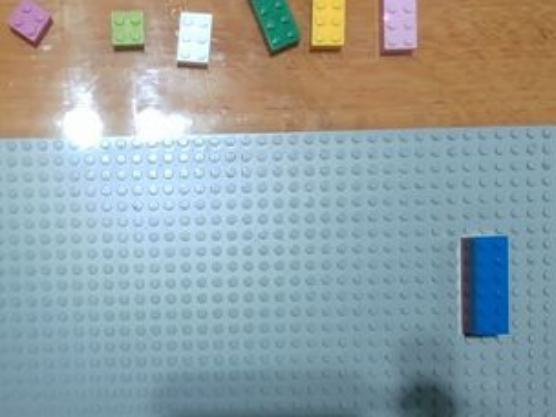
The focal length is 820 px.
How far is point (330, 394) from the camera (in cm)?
42.4
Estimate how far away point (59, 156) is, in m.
0.423
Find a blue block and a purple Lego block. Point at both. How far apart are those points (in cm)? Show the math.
Blue block: pixel (485, 249), depth ≈ 40.6 cm
Purple Lego block: pixel (30, 22), depth ≈ 41.2 cm
Offset across the image ≈ 25.1 cm
Depth offset = 41.2 − 40.6 = 0.6 cm
Total distance = √(offset across the image² + depth offset²) = √(25.1² + 0.6²) = 25.1 cm
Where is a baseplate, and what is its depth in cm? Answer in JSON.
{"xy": [156, 310], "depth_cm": 42.4}
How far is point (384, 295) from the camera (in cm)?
42.3
